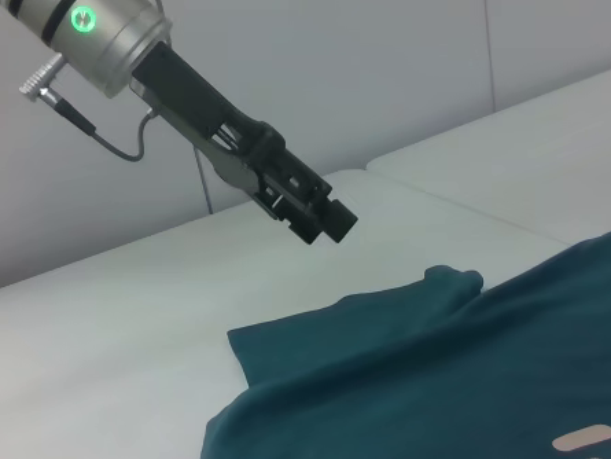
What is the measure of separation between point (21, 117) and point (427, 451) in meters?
0.506

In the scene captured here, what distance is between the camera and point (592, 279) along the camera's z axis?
568mm

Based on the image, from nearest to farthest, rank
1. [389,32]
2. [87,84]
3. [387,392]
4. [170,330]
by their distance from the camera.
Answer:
[387,392] → [170,330] → [87,84] → [389,32]

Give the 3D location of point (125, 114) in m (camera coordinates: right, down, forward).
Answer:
(-0.173, -0.110, 0.801)

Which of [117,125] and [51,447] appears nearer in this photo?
[51,447]

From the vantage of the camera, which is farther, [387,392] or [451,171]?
[451,171]

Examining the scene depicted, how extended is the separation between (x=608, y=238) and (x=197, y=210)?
41.7 centimetres

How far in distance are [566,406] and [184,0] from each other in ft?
1.693

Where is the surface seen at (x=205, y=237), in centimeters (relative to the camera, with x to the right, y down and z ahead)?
(-9.6, 0.7, 79.6)

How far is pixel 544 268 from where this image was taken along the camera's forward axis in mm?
585

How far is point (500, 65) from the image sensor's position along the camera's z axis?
3.140 feet

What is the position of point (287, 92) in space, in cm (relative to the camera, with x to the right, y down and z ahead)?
(-1.8, -14.0, 85.6)

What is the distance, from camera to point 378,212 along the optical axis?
30.12 inches

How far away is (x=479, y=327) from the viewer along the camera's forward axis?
1.742ft

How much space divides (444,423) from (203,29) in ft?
1.590

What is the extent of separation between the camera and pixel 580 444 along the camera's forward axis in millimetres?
425

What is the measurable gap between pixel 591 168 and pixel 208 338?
38.7 centimetres

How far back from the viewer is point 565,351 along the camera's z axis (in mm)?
500

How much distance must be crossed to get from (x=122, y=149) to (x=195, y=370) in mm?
318

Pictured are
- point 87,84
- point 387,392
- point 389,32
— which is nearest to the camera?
point 387,392

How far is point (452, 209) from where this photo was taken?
738mm

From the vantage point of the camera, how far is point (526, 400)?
18.25 inches

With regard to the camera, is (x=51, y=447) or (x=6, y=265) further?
(x=6, y=265)
